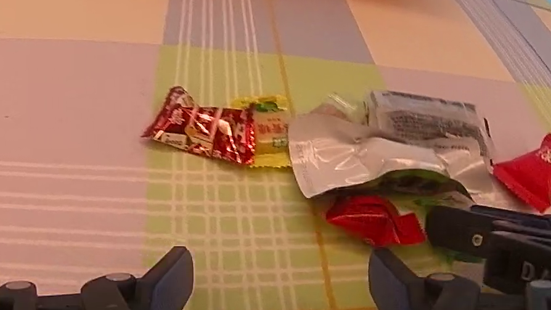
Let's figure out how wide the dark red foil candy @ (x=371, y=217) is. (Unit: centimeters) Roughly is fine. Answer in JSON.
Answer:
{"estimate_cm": 2}
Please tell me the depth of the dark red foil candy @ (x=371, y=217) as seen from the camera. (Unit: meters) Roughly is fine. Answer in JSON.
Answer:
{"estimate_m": 0.20}
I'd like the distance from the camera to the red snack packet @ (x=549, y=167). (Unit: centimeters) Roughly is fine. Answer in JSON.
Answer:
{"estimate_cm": 25}
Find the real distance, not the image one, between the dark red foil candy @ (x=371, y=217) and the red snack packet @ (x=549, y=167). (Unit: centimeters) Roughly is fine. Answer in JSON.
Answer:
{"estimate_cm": 13}
